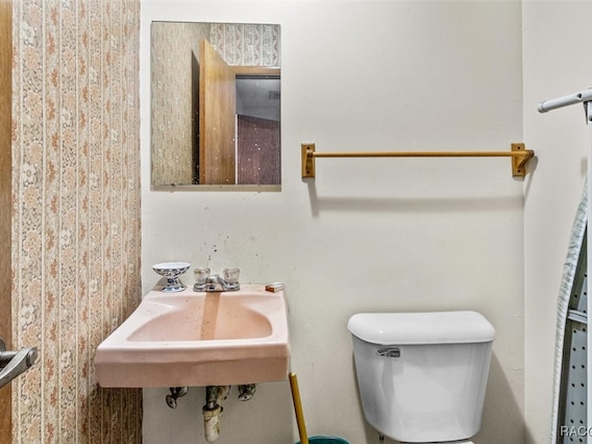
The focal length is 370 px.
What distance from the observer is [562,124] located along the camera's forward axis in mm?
1129

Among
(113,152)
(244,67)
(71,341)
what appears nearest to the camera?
(71,341)

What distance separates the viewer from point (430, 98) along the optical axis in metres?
1.32

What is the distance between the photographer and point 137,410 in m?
1.24

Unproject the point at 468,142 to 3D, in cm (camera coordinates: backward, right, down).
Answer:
(-133, 63, -29)

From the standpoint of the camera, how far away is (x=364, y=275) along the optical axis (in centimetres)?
131

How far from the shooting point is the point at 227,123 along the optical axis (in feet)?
4.23

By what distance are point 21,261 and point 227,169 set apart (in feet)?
2.39

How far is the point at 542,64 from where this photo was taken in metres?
1.23

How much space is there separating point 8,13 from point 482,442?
5.76ft

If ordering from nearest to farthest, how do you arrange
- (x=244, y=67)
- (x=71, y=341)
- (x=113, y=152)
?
1. (x=71, y=341)
2. (x=113, y=152)
3. (x=244, y=67)

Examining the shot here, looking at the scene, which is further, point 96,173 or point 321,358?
point 321,358

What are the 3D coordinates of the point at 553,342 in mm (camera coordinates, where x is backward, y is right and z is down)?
(-1180, 839, 391)

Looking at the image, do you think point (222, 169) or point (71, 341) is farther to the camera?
point (222, 169)

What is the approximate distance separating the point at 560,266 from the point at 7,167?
55.3 inches

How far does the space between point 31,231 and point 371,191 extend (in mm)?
991

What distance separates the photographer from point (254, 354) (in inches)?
32.8

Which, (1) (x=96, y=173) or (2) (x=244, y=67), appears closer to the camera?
(1) (x=96, y=173)

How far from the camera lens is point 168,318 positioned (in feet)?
3.75

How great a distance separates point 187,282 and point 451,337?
89cm

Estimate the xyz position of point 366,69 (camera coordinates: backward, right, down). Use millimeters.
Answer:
(-1319, 253, -548)

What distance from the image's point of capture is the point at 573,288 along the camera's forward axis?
103 cm

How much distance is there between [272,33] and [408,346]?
114 cm
